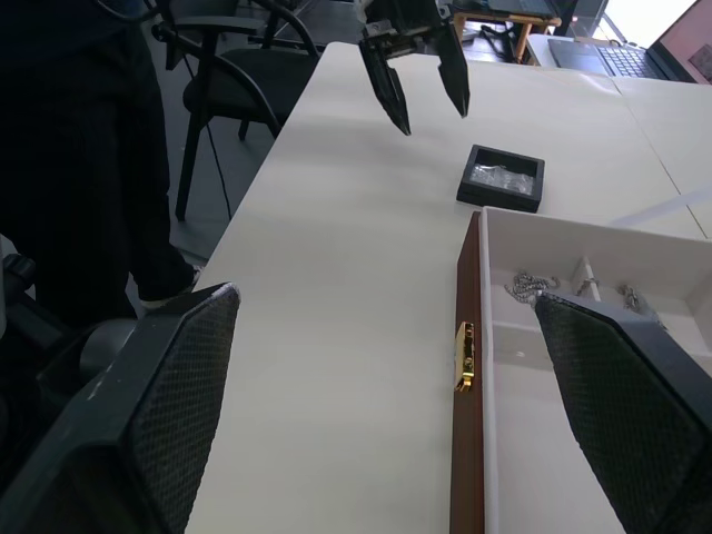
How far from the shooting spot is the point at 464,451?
0.668 feet

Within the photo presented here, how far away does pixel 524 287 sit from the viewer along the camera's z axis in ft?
0.999

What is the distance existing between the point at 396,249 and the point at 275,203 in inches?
4.45

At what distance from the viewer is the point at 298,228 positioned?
34.9cm

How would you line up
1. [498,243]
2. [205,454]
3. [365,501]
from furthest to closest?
[498,243], [365,501], [205,454]

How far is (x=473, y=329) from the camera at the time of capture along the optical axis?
23.0 cm

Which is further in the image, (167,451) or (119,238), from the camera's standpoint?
(119,238)

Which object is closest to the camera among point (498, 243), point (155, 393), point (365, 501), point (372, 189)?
point (155, 393)

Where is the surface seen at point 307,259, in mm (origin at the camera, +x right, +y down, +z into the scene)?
(-35, -5, 325)

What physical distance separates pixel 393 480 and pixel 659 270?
22.4cm

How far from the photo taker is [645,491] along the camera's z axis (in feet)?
0.218

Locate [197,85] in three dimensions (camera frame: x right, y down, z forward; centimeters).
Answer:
(-40.0, -46.3, 110.5)

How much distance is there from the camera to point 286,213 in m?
0.362

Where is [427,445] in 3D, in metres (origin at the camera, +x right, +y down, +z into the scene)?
(0.039, 0.096, 0.233)

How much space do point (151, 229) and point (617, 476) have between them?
1077mm

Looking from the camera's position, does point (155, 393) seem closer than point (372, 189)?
Yes

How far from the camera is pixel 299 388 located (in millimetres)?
251

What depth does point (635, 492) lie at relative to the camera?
6.9cm

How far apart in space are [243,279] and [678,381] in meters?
0.276

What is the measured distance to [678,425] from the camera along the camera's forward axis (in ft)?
0.197

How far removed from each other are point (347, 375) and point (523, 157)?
0.915 feet

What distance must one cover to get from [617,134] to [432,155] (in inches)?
9.23

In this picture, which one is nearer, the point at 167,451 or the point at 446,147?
the point at 167,451
